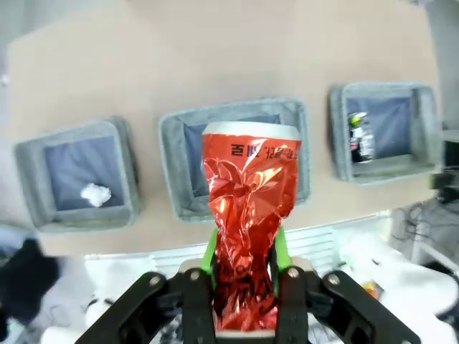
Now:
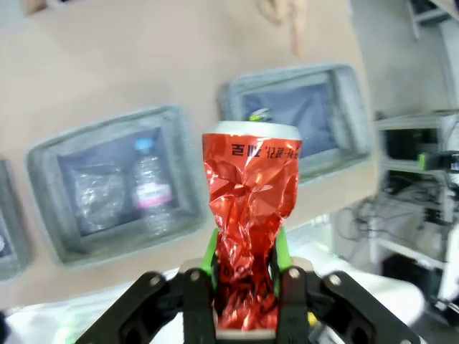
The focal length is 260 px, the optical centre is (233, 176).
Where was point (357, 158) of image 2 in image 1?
[426, 166]
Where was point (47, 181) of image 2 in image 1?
[171, 146]
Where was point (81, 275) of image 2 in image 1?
[183, 230]
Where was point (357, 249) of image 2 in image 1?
[402, 249]
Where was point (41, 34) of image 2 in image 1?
[170, 12]
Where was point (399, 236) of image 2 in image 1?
[441, 244]
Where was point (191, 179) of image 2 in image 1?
[300, 162]
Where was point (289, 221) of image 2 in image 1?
[363, 209]
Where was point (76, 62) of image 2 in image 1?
[206, 45]
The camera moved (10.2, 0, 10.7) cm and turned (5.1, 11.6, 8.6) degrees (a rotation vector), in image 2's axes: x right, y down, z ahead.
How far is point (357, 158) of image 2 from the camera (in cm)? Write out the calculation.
Match in image 1: (426, 166)
Lens distortion: too large to triangulate
Depth ≈ 53.3 cm
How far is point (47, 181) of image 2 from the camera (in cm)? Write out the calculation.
Match in image 1: (171, 146)
Lens distortion: too large to triangulate
Depth ≈ 39.2 cm
